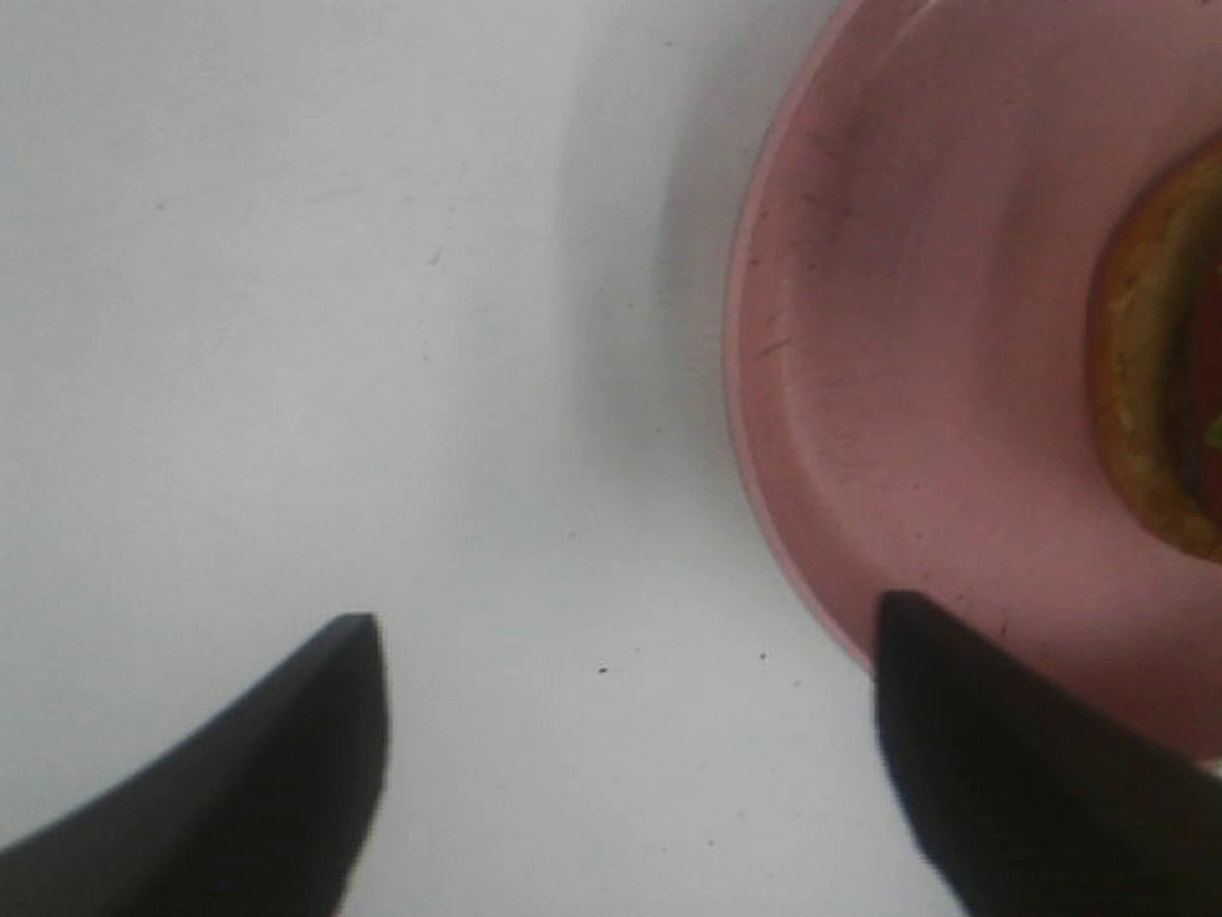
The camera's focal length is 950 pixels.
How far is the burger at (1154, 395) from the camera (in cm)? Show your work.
Actual size ≈ 7.8 cm
Opposite edges: (1154, 182), (1154, 533)
Size in pixels = 533 - 182 = 351 px
Depth = focal length × actual size / size in pixels = 950 × 7.8 / 351 = 21.1 cm
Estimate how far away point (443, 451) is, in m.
0.225
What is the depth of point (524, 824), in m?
0.246
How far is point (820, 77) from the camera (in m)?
0.195
